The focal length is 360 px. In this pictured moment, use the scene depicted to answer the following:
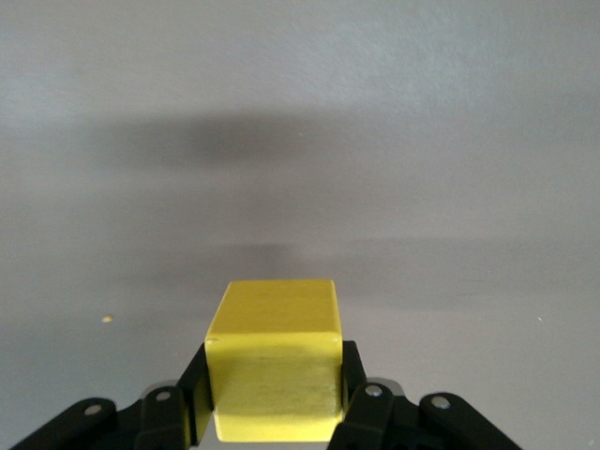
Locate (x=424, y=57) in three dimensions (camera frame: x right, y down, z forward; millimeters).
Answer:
(69, -96, 205)

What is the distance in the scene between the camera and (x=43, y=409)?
30.0 cm

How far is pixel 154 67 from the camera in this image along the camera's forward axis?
0.212 metres

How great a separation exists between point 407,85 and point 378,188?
6.3 centimetres

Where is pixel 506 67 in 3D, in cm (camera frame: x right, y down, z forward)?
(11.6, -9.1, 20.5)

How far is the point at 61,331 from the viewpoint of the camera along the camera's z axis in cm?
27.4

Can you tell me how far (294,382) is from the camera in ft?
0.426

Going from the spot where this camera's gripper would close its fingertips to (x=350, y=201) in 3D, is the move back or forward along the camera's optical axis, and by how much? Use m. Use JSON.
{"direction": "forward", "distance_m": 0.069}

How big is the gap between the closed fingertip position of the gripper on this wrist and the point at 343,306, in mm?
102

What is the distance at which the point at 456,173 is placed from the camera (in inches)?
8.87

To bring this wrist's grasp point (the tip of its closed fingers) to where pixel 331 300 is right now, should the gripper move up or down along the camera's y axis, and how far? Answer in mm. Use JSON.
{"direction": "up", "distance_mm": 29}

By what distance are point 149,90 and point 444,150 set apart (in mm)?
182

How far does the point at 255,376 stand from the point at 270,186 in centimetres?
12.9

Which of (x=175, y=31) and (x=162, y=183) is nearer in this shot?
(x=175, y=31)

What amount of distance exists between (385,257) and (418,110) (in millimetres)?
96

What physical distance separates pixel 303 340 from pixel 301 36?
166 millimetres

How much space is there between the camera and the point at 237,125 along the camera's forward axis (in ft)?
0.724

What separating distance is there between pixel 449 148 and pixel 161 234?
0.194 metres

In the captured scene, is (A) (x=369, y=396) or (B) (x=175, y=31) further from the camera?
(B) (x=175, y=31)

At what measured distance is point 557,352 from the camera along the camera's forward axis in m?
0.264

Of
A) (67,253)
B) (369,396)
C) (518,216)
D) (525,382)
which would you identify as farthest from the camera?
(525,382)

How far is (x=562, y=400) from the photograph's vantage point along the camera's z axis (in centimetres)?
27.8

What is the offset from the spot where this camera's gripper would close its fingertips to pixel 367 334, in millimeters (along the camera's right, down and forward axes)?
(58, 19, 101)

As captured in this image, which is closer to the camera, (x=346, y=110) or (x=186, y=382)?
(x=186, y=382)

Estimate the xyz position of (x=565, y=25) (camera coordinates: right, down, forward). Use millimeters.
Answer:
(144, -110, 197)

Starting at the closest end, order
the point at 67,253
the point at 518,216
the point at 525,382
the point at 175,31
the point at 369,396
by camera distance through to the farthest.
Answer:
the point at 369,396
the point at 175,31
the point at 518,216
the point at 67,253
the point at 525,382

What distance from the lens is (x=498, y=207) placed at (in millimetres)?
231
